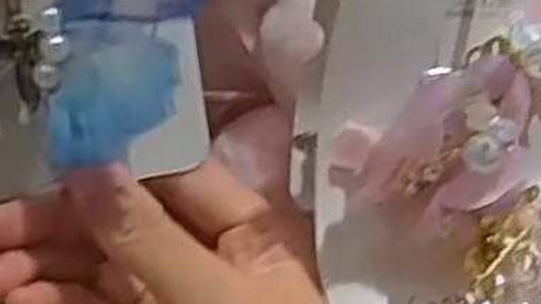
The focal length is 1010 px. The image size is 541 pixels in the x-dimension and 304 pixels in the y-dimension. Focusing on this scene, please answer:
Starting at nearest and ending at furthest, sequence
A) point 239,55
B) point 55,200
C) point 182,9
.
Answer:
point 182,9 → point 55,200 → point 239,55

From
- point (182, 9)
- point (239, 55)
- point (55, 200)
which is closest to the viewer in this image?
point (182, 9)

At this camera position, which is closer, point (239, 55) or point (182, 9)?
point (182, 9)

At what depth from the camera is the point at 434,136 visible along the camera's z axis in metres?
0.243

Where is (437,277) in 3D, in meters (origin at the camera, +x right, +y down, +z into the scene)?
(0.044, 0.033, 0.266)

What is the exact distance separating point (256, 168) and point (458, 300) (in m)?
0.066

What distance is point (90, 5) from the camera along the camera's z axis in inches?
9.22

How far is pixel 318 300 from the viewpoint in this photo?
0.821 feet

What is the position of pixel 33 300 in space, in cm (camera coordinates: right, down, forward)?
(-5.5, 3.4, 23.6)

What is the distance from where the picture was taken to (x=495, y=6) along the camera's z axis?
25.8 centimetres

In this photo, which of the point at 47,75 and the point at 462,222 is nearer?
the point at 47,75

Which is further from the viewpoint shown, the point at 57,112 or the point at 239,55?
the point at 239,55

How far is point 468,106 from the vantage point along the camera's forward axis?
0.812 feet

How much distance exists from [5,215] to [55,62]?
3.9 centimetres

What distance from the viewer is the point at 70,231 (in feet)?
0.838

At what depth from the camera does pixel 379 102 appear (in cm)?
24.7

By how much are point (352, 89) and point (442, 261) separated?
0.056 meters

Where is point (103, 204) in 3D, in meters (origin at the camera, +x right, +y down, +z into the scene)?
(-0.041, 0.013, 0.250)

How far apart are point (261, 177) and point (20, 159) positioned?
0.066m

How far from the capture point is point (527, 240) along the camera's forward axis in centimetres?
26.9

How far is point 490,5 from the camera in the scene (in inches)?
10.09

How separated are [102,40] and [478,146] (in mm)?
92
